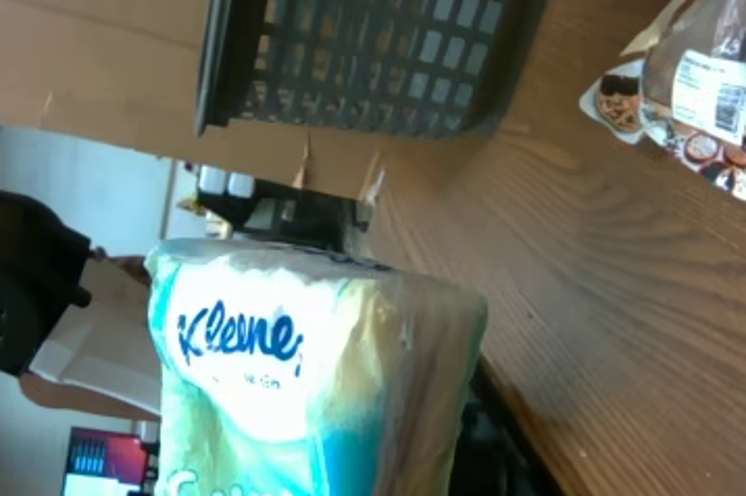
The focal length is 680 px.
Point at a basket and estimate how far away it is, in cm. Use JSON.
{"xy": [374, 15], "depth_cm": 55.3}
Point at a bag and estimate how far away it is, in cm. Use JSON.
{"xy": [317, 342], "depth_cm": 8.9}
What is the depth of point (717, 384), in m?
0.36
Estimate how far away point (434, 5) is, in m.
0.56
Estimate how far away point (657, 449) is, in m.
0.40
